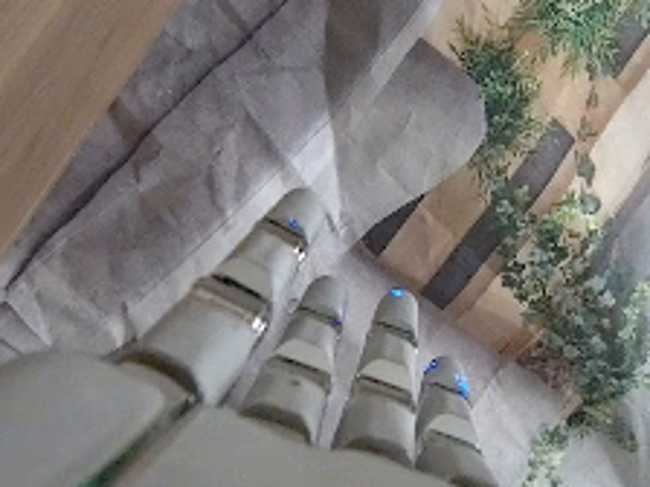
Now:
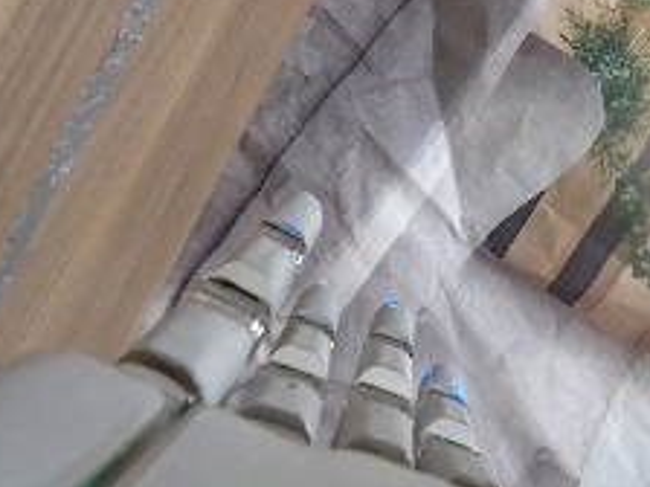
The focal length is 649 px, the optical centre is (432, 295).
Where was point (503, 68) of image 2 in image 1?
[392, 69]
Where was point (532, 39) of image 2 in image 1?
[422, 45]
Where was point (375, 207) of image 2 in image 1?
[251, 191]
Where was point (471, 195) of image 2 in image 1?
[352, 191]
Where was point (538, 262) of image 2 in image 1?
[413, 264]
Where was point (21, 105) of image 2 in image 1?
out of view
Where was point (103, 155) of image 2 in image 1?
out of view
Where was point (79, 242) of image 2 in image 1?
out of view
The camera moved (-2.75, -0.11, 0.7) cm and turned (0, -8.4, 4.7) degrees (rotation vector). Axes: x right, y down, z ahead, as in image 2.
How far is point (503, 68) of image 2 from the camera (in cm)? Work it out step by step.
Same point in image 1: (392, 69)
Lens distortion: small, but non-square pixels can throw off triangulation
Estimated depth ≈ 55.9 cm
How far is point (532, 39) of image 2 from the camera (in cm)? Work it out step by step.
Same point in image 1: (422, 45)
Lens distortion: small, but non-square pixels can throw off triangulation
Estimated depth ≈ 55.1 cm
